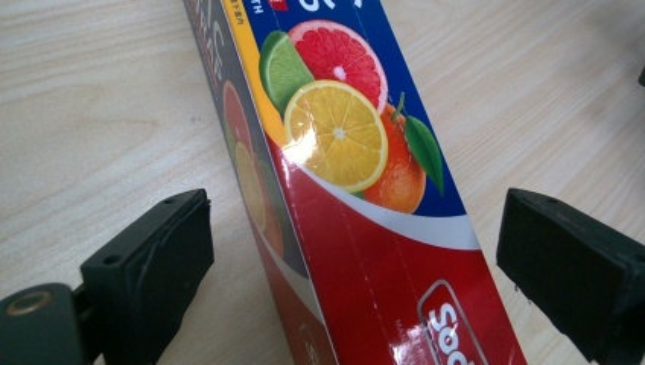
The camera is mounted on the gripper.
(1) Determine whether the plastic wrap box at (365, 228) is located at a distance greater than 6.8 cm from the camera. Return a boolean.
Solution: true
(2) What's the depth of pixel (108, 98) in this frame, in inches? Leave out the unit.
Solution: 4.8
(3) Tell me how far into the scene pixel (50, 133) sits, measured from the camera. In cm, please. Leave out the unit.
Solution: 11.2
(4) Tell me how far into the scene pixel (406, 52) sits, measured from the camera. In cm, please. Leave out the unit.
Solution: 17.9
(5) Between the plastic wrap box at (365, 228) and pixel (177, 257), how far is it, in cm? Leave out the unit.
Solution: 4.6
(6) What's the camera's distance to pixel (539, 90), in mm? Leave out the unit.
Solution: 210
